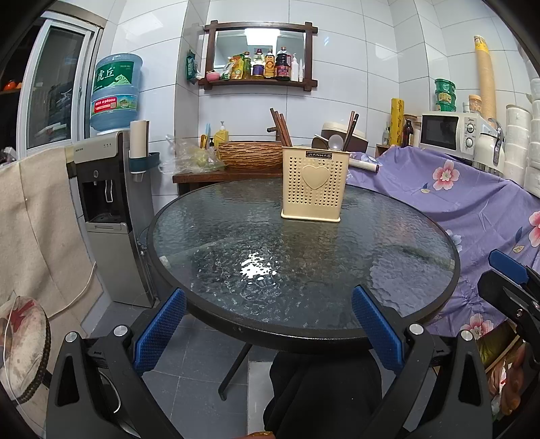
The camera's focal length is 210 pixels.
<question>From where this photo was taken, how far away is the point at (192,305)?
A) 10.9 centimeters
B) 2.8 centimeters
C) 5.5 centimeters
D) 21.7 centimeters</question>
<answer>D</answer>
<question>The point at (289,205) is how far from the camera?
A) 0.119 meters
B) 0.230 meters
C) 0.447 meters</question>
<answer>C</answer>
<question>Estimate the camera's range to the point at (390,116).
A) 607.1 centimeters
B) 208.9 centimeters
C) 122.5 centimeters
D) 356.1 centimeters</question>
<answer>C</answer>
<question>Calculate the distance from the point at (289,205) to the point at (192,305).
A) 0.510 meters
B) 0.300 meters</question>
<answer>B</answer>
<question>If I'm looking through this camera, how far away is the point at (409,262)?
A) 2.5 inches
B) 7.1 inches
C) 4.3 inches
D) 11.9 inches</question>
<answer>D</answer>
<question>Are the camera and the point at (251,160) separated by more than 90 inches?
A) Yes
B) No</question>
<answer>B</answer>
